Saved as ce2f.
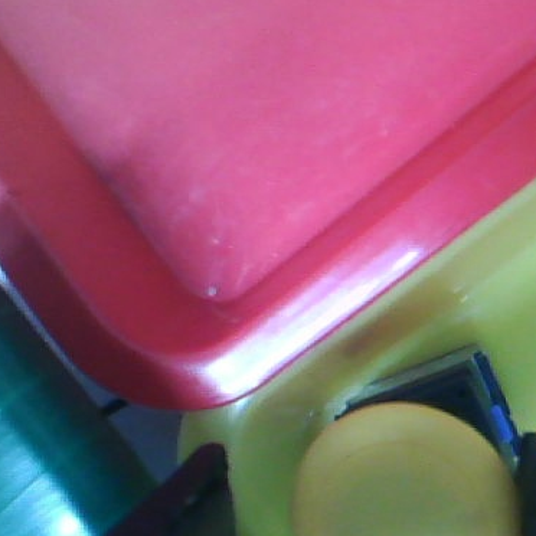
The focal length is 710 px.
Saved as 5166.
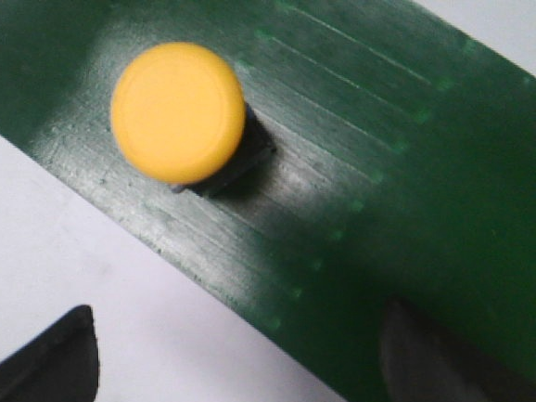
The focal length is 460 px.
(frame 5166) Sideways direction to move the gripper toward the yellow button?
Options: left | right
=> left
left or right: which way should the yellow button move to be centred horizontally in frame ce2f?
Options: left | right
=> left
